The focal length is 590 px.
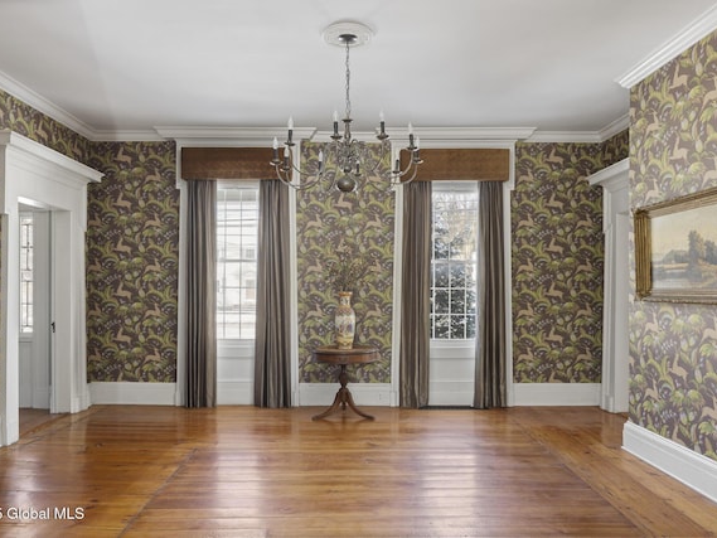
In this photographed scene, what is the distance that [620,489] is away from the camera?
3.72 m

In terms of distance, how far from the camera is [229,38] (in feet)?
13.0

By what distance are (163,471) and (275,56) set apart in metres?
3.06

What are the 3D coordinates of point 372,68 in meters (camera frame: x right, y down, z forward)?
(0.11, -1.53, 4.48)

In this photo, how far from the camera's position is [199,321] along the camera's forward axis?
20.4ft

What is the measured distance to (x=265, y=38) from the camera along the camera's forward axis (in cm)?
396

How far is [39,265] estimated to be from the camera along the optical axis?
237 inches

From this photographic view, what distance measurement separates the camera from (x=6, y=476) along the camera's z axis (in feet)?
12.9

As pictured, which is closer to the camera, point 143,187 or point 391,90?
point 391,90

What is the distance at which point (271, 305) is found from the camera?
6.24 meters

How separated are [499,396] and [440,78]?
3383 millimetres

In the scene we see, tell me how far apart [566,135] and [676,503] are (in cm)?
407

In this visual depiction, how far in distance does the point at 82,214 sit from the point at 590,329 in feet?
18.2

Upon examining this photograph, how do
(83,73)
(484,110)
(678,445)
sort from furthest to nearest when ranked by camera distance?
(484,110), (83,73), (678,445)

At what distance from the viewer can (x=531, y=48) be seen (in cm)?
415

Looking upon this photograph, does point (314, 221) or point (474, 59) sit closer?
point (474, 59)

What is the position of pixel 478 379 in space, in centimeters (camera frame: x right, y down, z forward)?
(128, 118, 624)

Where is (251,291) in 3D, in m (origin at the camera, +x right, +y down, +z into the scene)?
(-1.19, 0.25, 6.48)

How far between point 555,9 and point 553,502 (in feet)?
9.75

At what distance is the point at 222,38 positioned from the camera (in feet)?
13.0

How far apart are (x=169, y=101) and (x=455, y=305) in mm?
3599

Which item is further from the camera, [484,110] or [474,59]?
[484,110]

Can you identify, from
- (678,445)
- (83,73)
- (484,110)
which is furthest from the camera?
(484,110)
